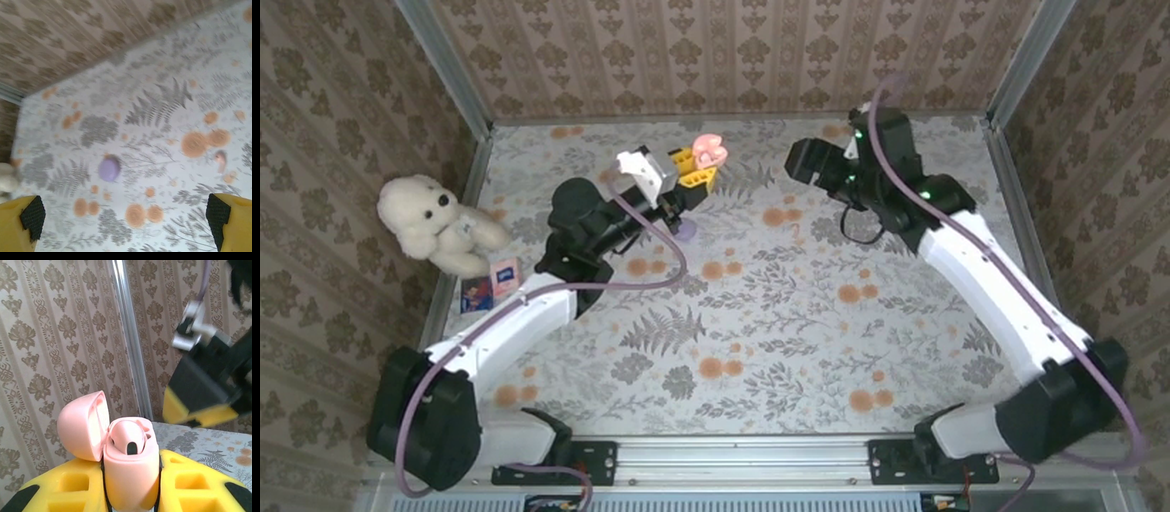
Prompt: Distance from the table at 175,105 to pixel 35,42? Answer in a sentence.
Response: Between pixel 35,42 and the table at 175,105, the distance is 427 mm.

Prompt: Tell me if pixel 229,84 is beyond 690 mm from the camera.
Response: nope

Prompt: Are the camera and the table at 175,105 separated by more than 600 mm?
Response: nope

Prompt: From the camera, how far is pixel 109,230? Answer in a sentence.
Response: In camera coordinates, pixel 109,230 has a depth of 409 mm.

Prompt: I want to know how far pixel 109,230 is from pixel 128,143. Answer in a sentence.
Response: The direct distance between pixel 109,230 and pixel 128,143 works out to 180 mm.

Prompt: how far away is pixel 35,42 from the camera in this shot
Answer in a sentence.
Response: Pixel 35,42 lies at roughly 563 mm from the camera.

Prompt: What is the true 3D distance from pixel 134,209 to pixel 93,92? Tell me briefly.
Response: Straight-line distance, pixel 134,209 to pixel 93,92: 322 mm.

